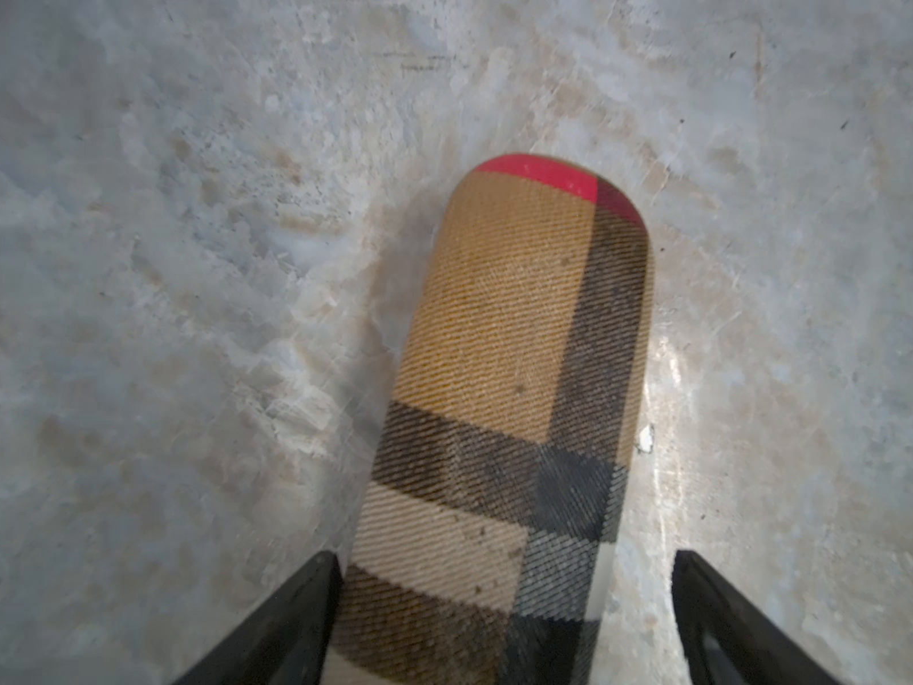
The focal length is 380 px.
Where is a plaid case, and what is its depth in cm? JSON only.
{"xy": [484, 546], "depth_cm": 8.0}
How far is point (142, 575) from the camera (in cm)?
10.8
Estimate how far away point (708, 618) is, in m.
0.076
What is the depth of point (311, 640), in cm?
7.7
